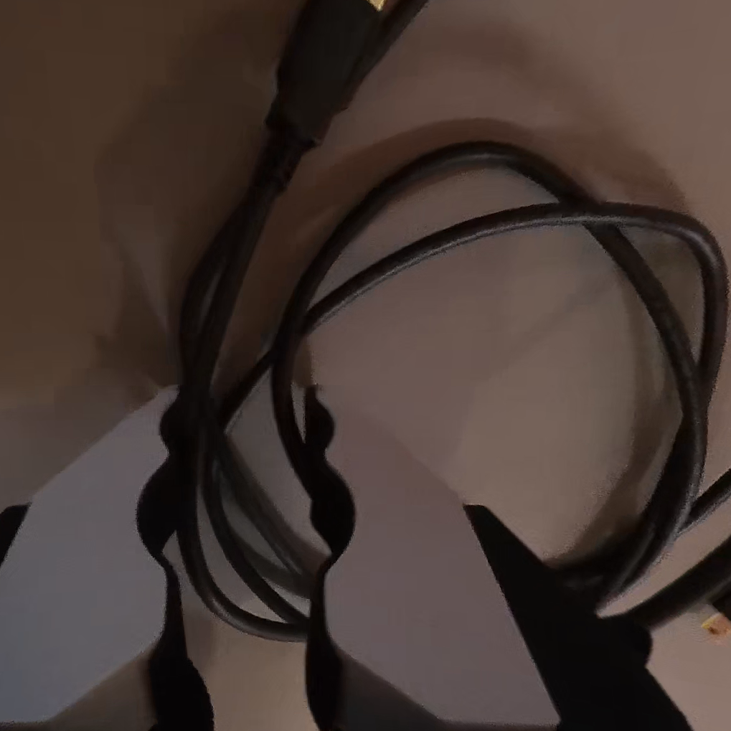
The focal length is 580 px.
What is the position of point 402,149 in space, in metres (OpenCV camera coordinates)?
(0.006, -0.050, 0.150)

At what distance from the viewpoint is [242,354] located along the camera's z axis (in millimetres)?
151

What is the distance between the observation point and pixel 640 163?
16.5 cm

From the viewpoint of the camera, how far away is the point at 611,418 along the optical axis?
0.18m

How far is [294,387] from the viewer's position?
156 millimetres

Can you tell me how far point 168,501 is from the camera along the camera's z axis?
9.7 cm

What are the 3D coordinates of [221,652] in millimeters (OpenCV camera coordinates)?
(-47, 93, 170)

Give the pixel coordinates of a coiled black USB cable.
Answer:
(663,320)

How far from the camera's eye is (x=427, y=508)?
9.6 cm

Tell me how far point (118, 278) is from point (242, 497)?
2.64 inches

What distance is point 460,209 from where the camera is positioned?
0.513ft

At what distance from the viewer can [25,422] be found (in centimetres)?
14.0
